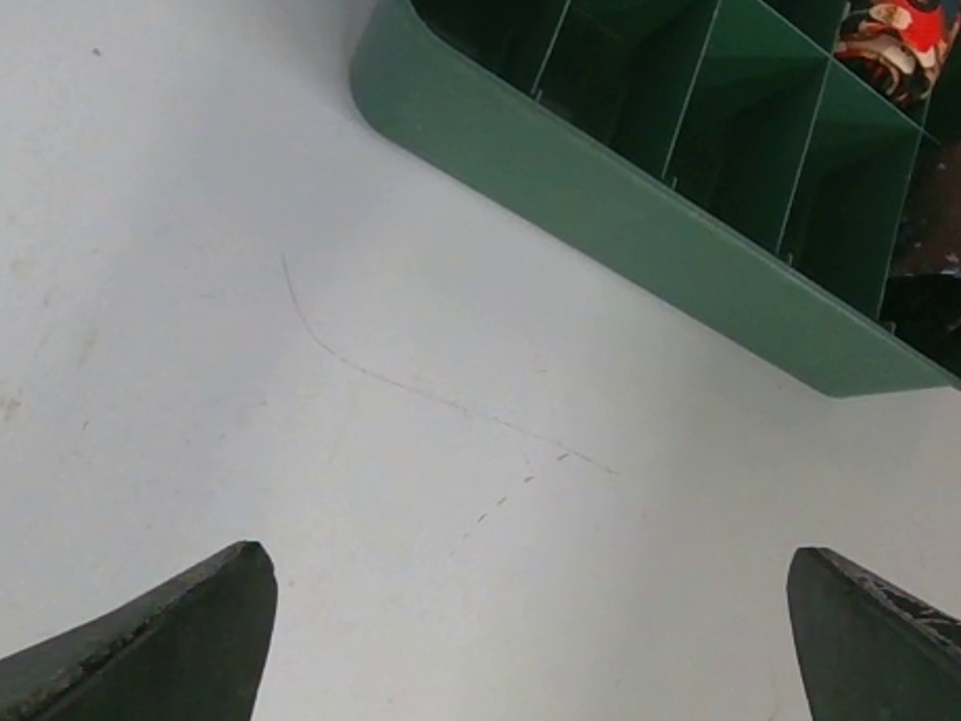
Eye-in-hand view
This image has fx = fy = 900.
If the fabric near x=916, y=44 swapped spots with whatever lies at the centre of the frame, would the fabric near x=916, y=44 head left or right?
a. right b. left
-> b. left
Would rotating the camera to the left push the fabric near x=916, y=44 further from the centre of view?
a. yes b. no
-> a. yes
